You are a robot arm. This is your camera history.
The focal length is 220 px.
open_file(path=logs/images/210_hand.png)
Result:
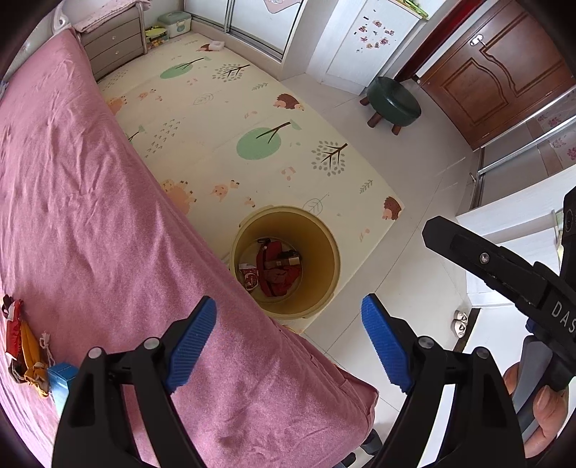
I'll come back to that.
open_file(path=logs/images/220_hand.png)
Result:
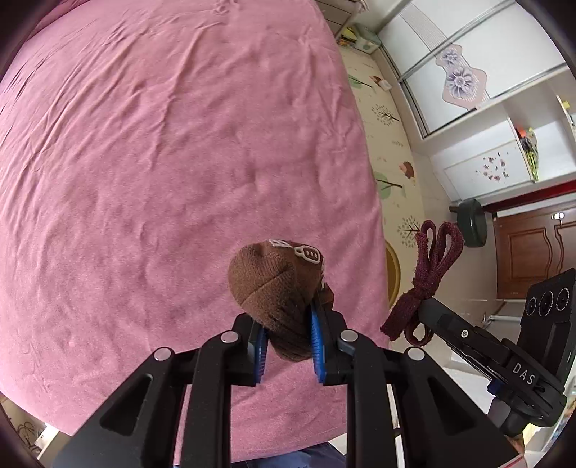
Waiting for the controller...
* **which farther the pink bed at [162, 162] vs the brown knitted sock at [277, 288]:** the pink bed
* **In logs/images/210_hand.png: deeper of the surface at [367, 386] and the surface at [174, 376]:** the surface at [367, 386]
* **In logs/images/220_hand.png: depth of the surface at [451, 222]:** 131 centimetres
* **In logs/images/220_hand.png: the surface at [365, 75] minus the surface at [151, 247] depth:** 96 centimetres
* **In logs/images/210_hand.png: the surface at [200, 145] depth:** 82 centimetres
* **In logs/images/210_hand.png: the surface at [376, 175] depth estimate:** 102 centimetres
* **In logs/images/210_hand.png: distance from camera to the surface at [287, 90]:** 101 centimetres
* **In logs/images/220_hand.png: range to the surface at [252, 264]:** 9 centimetres
